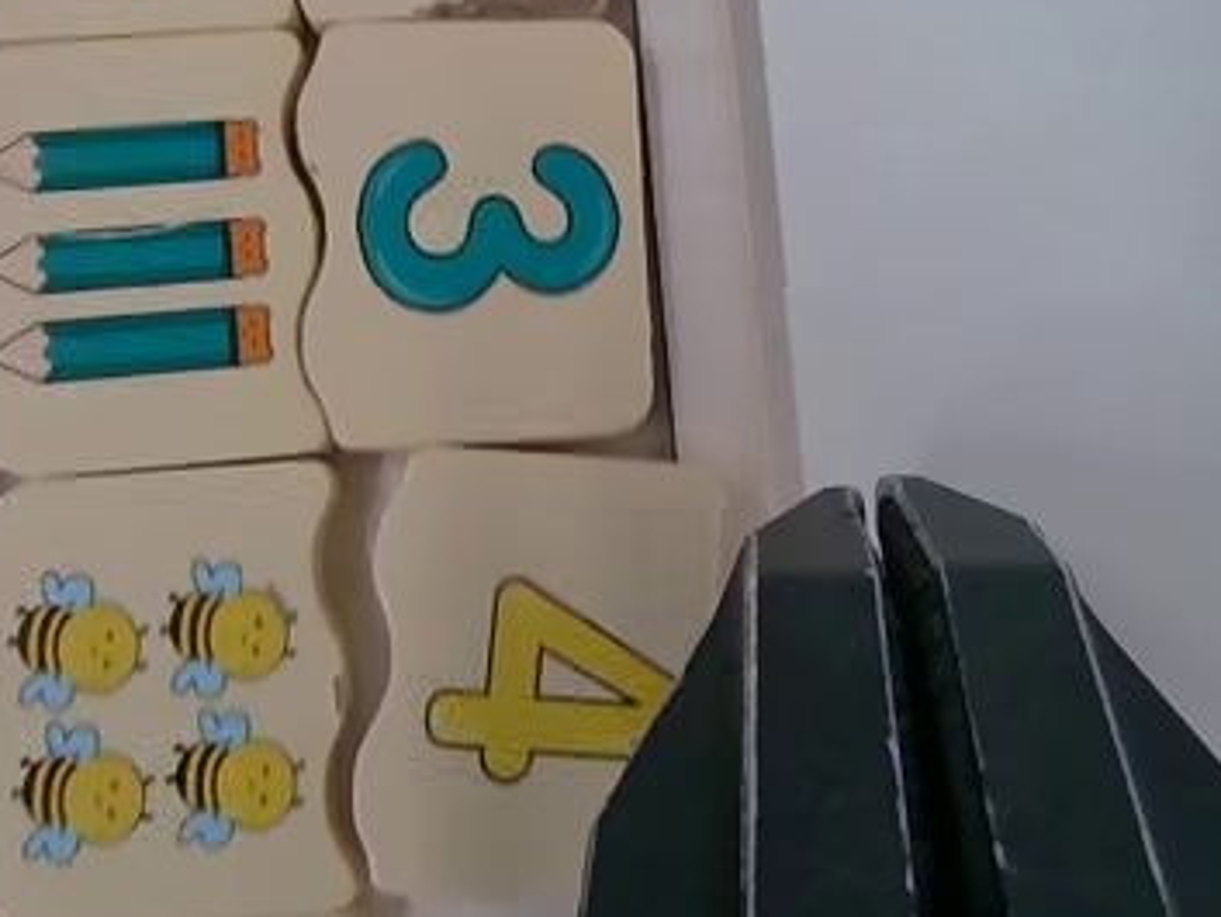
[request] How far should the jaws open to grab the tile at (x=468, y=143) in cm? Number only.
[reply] 2.6
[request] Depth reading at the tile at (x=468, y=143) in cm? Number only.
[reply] 11.1
